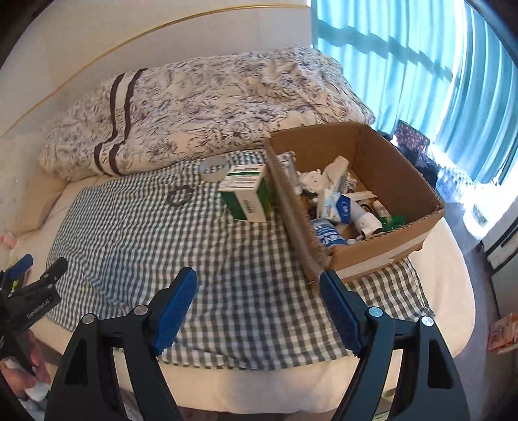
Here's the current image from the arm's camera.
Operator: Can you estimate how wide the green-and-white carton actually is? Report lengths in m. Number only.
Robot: 0.095
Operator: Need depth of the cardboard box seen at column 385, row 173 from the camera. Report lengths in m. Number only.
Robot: 0.347
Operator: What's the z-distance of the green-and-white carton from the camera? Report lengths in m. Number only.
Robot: 0.358
